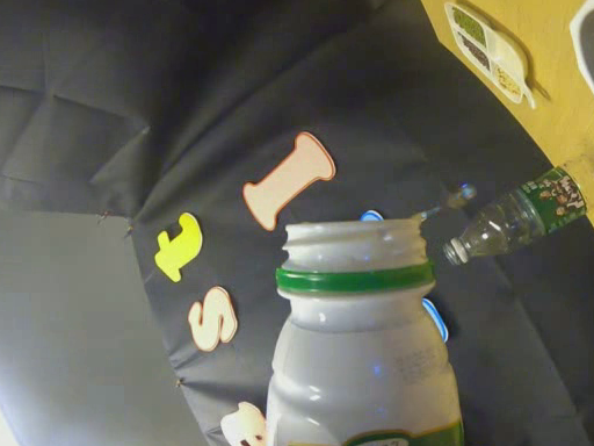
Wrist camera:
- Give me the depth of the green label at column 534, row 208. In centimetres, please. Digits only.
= 28.8
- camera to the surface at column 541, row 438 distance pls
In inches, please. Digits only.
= 18.7
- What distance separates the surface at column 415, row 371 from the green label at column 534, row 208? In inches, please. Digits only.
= 11.0
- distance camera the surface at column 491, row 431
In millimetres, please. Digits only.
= 543
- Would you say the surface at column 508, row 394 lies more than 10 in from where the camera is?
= Yep.
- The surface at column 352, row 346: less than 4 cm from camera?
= Nope.
